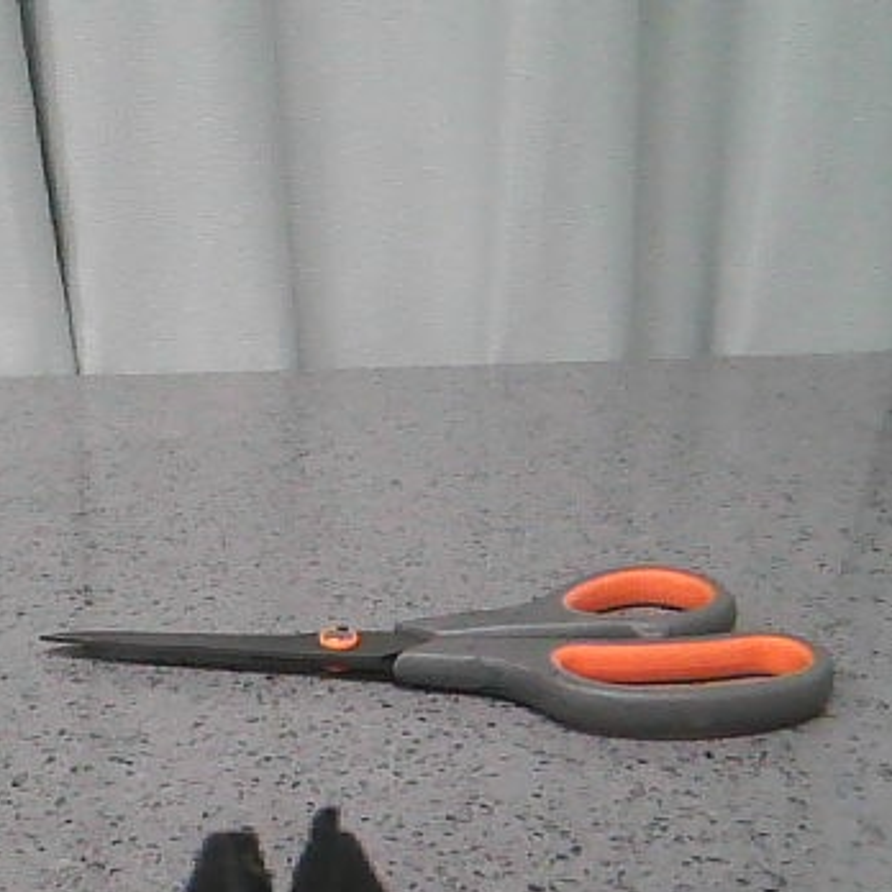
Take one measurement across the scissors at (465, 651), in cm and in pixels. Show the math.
Real size ~ 19.4 cm
Endpoints: (75, 651), (824, 651)
Apparent size = 824 - 75 = 749 px
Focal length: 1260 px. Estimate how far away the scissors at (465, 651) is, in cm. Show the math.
Distance from the camera = focal length * real size / apparent size = 1260 * 19.4 / 749 = 32.6 cm
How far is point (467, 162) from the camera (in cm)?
57.4
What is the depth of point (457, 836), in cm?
26.8
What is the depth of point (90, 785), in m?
0.288
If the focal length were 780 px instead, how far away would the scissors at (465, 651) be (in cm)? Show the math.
Distance from the camera = focal length * real size / apparent size = 780 * 19.4 / 749 = 20.2 cm
